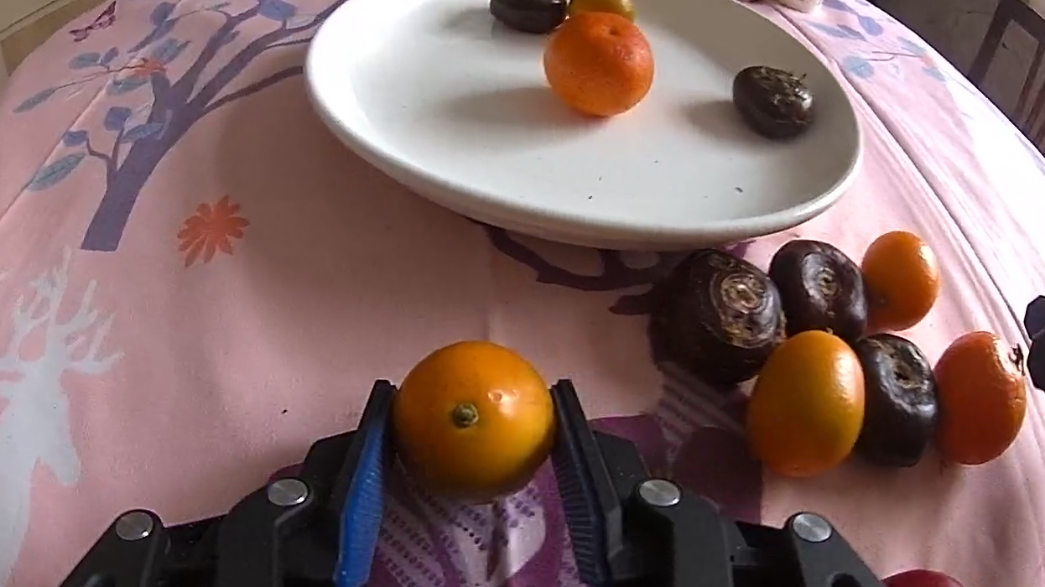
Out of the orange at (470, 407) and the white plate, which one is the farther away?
the white plate
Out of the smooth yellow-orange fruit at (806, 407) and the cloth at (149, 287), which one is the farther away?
the cloth
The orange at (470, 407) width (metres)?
0.034 m
